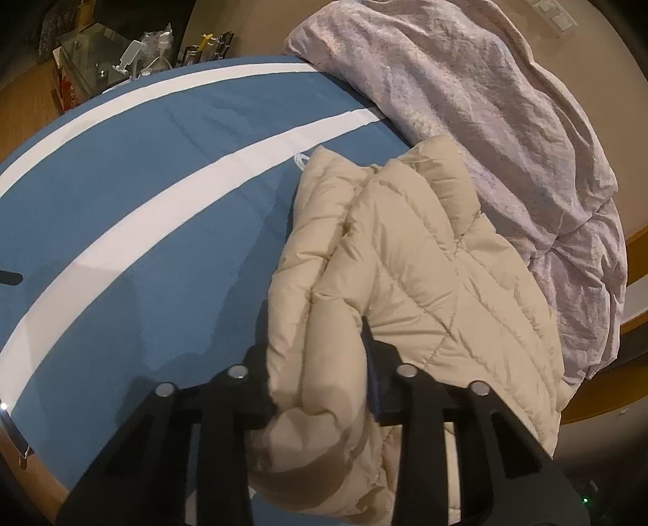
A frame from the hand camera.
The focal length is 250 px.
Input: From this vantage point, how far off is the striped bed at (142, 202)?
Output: I'd estimate 11.8 cm.
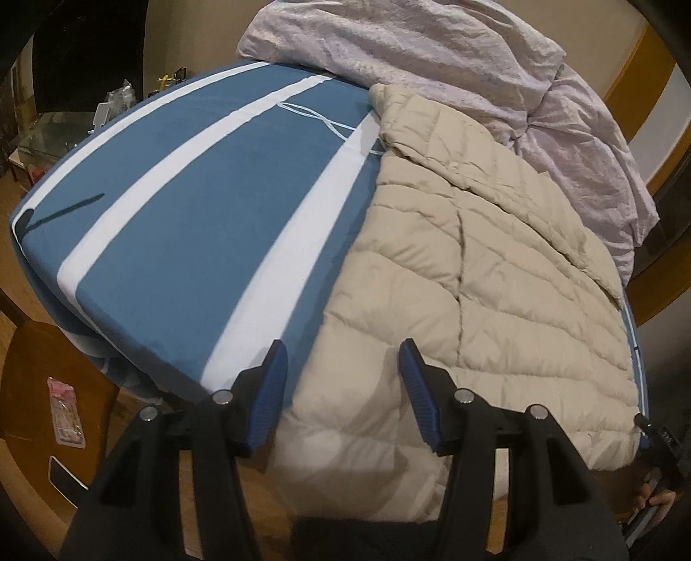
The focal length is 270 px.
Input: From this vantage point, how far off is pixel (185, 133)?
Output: I'd estimate 19.3 cm.
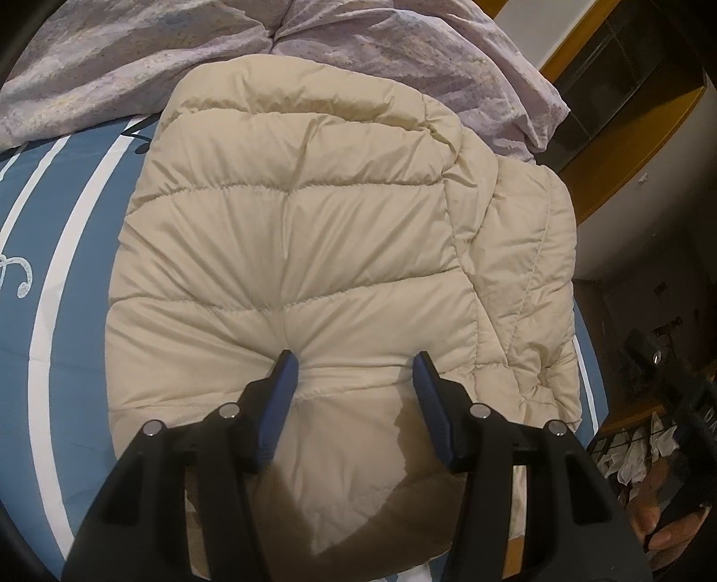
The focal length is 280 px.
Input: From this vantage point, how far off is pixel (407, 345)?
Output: I'd estimate 11.8 cm.
